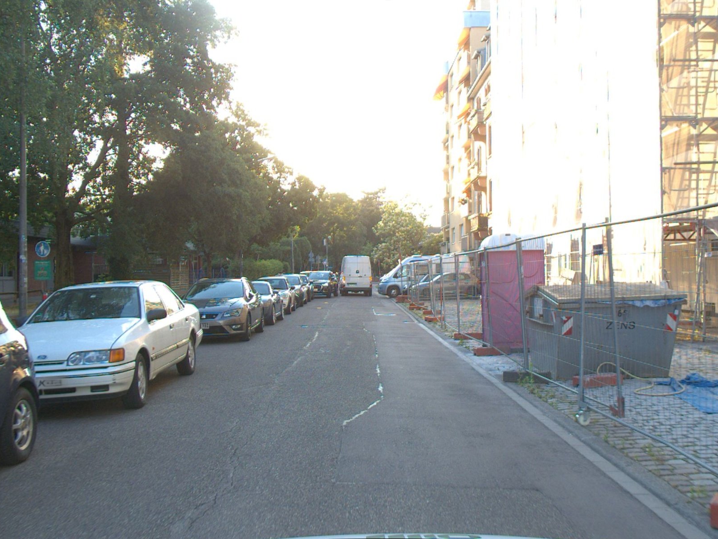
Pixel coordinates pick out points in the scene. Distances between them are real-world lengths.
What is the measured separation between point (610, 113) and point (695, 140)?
6.95ft

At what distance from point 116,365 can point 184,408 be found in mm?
916

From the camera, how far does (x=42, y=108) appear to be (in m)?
13.2

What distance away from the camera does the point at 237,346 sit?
15.9 m

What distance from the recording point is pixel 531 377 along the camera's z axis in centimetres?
1006

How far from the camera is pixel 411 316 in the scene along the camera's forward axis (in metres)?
27.5

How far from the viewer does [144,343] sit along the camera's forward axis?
8550 millimetres

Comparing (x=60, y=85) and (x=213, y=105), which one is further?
(x=213, y=105)

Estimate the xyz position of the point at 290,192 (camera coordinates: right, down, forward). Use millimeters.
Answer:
(-5061, -5415, 53700)

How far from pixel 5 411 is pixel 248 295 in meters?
12.1

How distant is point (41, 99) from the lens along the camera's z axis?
524 inches

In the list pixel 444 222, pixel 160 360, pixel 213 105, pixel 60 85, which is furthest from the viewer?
pixel 444 222

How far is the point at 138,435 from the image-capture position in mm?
7041

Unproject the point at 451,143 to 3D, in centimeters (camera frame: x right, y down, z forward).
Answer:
(881, -1138, 6853)

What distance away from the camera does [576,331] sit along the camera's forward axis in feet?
33.3

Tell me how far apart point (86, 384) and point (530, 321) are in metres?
7.49

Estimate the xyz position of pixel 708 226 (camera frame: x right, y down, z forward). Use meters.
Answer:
(7.20, -0.84, 14.66)

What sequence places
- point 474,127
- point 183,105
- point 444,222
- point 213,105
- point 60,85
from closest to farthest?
point 60,85 → point 183,105 → point 213,105 → point 474,127 → point 444,222

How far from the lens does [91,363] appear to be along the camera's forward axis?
25.4ft

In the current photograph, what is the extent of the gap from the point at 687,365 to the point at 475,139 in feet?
134

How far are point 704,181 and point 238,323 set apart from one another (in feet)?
39.0

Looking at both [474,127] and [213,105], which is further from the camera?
[474,127]

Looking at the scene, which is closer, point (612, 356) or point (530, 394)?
point (530, 394)
